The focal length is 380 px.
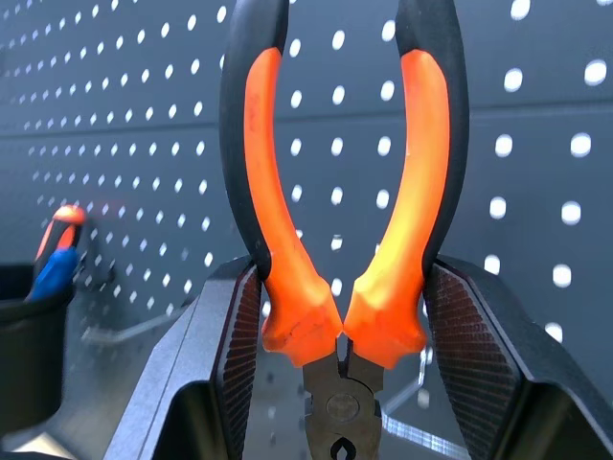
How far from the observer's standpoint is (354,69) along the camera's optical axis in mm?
163

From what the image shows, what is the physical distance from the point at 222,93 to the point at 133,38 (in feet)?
0.695

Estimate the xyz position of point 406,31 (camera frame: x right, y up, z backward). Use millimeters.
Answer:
(21, 39, -73)

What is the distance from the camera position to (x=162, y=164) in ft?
0.779

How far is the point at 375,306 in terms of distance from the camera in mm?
85

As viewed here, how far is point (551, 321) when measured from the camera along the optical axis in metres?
0.137

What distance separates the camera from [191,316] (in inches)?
2.75

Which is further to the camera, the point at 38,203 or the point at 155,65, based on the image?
the point at 38,203

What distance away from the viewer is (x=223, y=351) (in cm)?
6.5

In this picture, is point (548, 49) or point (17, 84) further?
point (17, 84)

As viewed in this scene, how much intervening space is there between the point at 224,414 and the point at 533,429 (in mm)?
50

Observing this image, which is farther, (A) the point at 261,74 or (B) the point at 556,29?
(B) the point at 556,29

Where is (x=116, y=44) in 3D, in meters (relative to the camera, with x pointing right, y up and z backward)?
(-0.123, 0.124, -0.248)

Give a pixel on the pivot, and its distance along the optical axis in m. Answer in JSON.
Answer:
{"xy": [336, 407], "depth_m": 0.100}

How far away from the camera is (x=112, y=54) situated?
0.252 m

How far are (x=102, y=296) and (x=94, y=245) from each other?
0.138 ft

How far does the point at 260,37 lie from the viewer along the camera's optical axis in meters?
0.072

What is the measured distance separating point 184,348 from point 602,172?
0.138 metres
